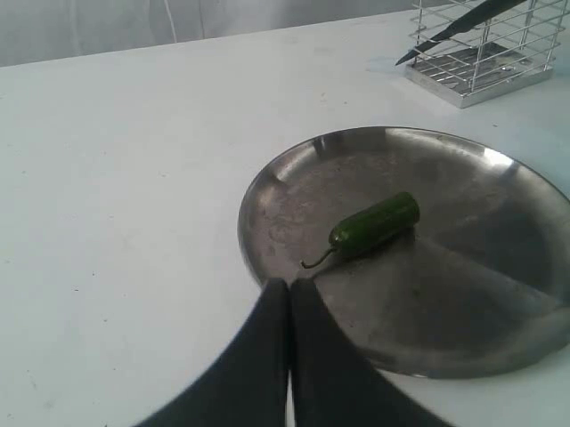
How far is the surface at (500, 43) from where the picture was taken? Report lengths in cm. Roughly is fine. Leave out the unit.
64

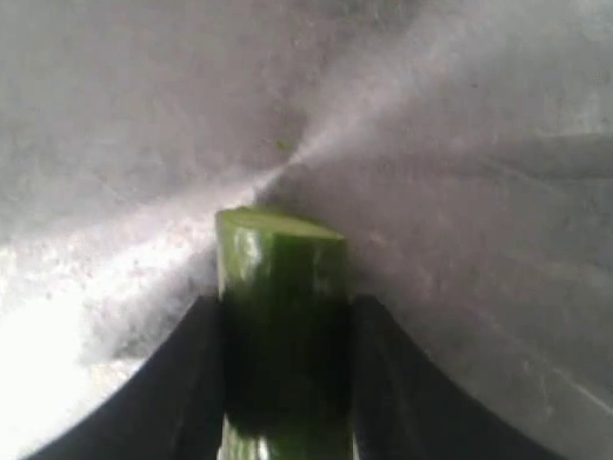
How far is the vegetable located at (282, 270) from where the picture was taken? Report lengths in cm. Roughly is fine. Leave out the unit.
11

